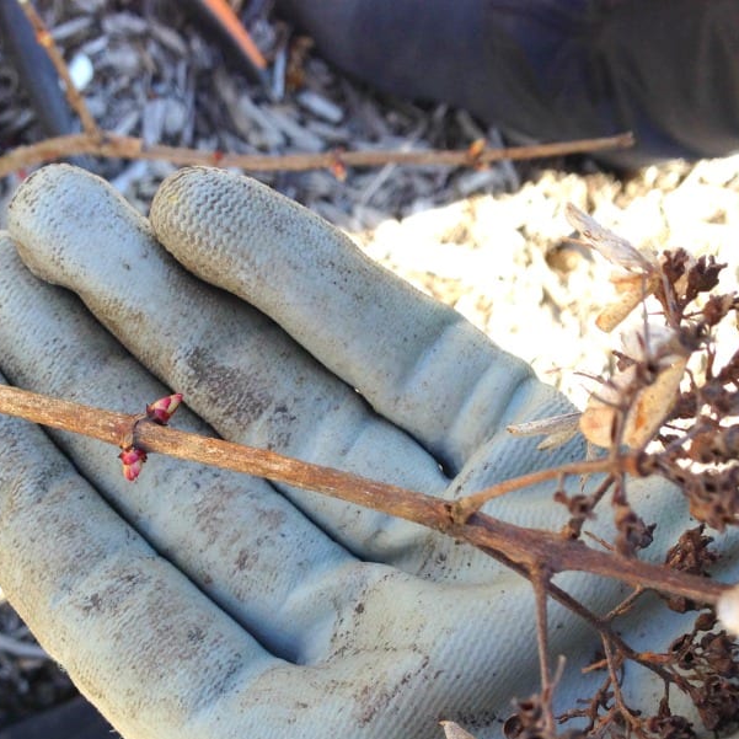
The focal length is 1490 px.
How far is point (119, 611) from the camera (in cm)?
32.3
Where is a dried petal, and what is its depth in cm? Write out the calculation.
Location: (638, 408)
Edges: (583, 435), (684, 375)
Apparent span = sqrt((684 - 583)^2 + (435 - 375)^2) = 117 px
Real span: about 1.9 cm
Distance from the camera = focal length * real span / apparent span = 1490 * 1.9 / 117 = 24.2 cm
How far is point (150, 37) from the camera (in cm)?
50.5
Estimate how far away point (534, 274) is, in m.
0.507
